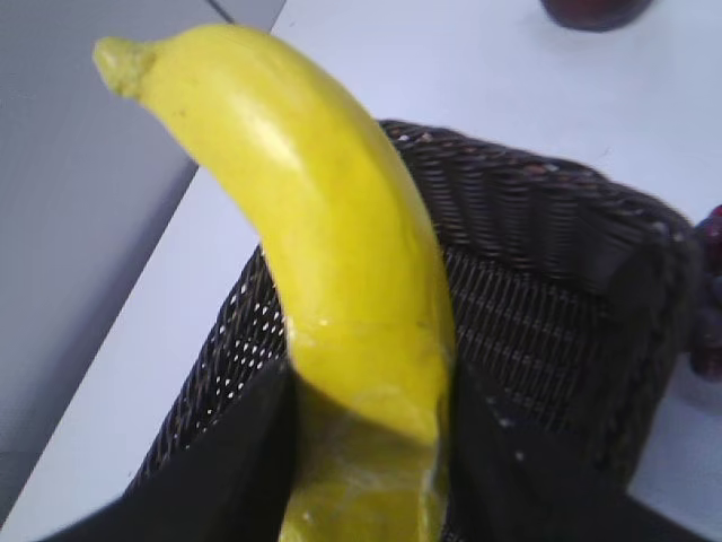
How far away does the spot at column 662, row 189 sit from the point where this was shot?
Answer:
It's about 313 millimeters away.
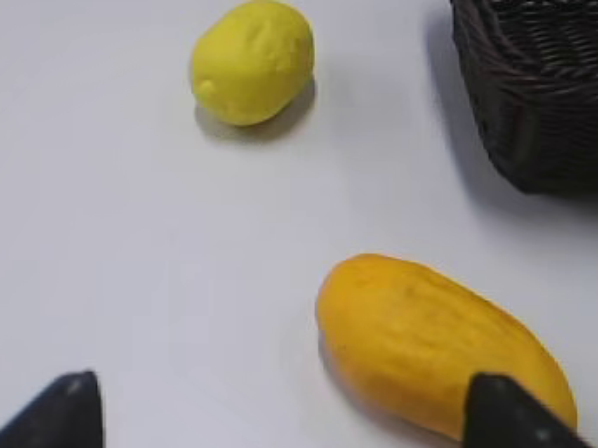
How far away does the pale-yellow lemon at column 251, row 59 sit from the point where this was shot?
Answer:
It's about 437 millimeters away.
